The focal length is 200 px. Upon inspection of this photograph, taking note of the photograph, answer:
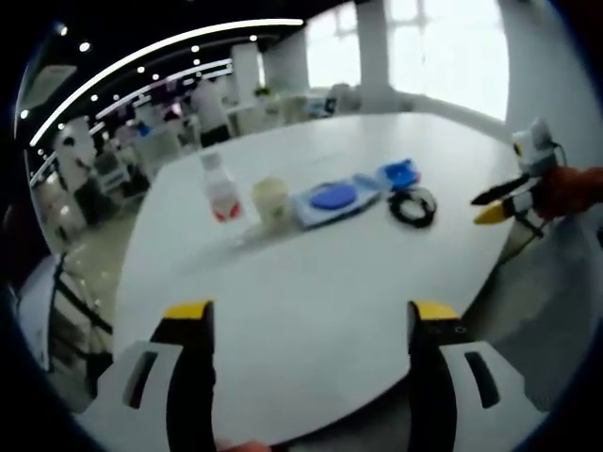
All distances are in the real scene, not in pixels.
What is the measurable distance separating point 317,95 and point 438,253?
10.667 ft

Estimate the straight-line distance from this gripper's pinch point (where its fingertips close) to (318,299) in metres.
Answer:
0.145

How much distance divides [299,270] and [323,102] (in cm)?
303.9

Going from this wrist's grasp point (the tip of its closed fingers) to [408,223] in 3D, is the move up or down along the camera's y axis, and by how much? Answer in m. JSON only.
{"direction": "up", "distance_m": 0.046}

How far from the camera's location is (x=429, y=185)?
463 millimetres

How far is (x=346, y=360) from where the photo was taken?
7.39 inches

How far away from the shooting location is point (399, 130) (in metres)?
0.930

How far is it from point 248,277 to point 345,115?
7.998ft

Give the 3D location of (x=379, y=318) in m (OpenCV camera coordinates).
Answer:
(0.090, 0.125, 0.224)

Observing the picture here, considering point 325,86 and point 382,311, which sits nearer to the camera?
point 382,311

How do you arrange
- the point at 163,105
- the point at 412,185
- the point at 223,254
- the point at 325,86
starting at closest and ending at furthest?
the point at 223,254, the point at 412,185, the point at 163,105, the point at 325,86

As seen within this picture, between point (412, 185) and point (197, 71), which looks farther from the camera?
point (197, 71)

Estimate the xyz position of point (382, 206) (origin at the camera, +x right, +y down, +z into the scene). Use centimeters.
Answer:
(15.6, -3.1, 40.7)

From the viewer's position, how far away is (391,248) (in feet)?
1.038

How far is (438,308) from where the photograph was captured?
8.9 centimetres

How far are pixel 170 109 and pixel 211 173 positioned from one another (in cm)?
309.4

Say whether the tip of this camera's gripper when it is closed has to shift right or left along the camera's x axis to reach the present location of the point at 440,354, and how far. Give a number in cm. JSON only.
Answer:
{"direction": "right", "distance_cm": 5.8}

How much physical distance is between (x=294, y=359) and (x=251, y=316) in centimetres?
8.3

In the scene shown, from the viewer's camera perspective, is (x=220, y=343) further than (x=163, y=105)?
No

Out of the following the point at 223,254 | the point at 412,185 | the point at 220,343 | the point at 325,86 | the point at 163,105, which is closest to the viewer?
the point at 220,343

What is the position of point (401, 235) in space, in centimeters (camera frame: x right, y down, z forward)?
(16.9, 2.7, 33.6)

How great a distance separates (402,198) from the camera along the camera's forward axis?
1.354 feet

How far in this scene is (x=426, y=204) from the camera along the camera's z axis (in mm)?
385

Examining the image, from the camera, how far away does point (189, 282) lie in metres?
0.287

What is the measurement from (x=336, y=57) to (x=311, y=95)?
1.148m

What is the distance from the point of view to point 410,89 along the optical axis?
2.016m

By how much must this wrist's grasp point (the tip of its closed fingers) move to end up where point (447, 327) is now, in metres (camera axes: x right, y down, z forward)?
(0.072, 0.003, -0.053)
